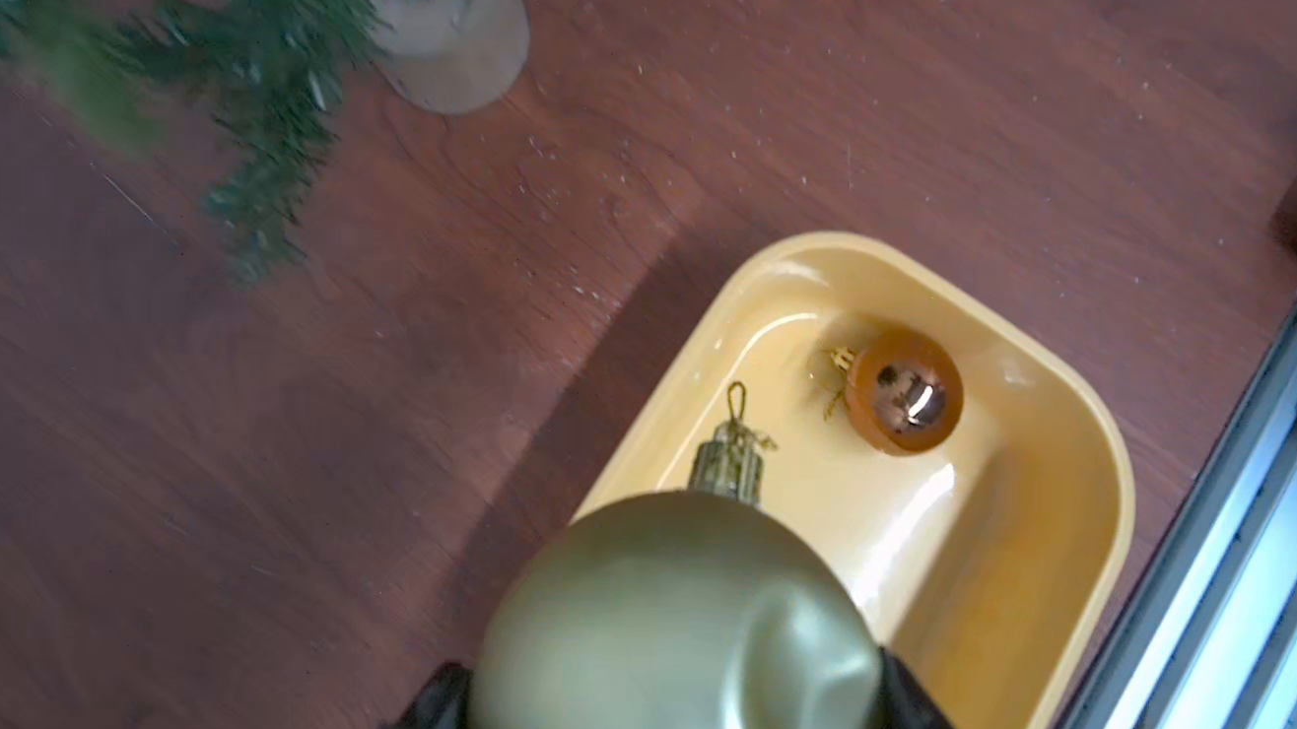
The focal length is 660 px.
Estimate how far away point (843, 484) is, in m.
0.30
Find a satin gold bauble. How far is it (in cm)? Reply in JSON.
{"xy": [672, 716], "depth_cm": 7.0}
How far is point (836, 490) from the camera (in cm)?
30.0
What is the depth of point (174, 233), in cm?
32.3
